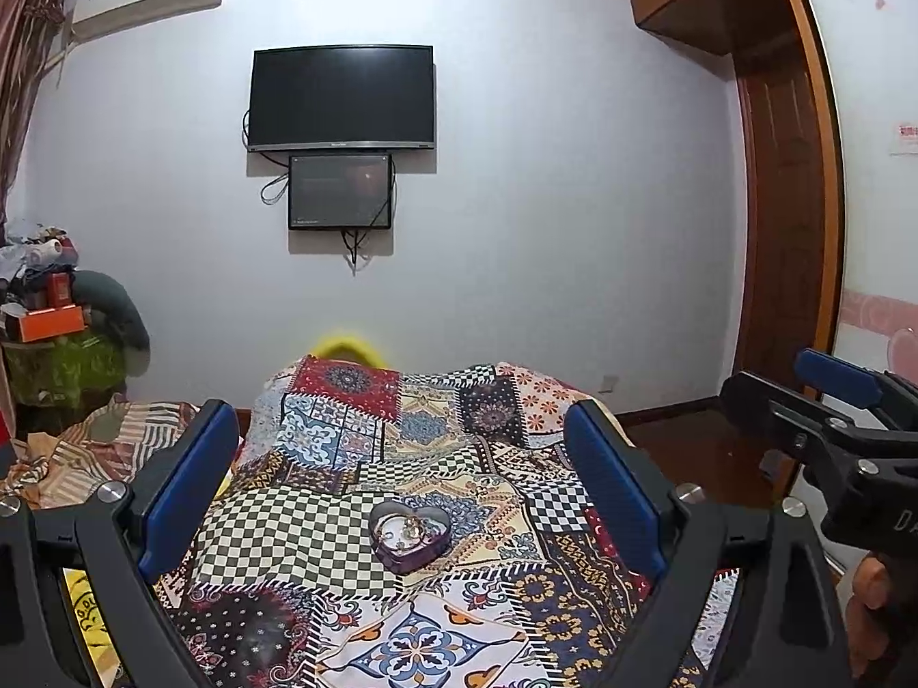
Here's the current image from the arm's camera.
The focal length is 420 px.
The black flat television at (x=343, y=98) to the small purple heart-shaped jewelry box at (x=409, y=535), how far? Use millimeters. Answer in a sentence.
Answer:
The distance separating the black flat television at (x=343, y=98) and the small purple heart-shaped jewelry box at (x=409, y=535) is roughly 1472 mm.
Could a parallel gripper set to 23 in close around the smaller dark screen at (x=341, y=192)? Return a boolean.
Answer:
True
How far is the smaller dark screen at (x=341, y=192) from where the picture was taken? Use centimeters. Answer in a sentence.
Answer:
The smaller dark screen at (x=341, y=192) is at a depth of 152.4 cm.
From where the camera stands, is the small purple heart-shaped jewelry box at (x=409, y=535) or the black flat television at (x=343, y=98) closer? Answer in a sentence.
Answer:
Comparing the small purple heart-shaped jewelry box at (x=409, y=535) with the black flat television at (x=343, y=98), the nearer to the camera is the small purple heart-shaped jewelry box.
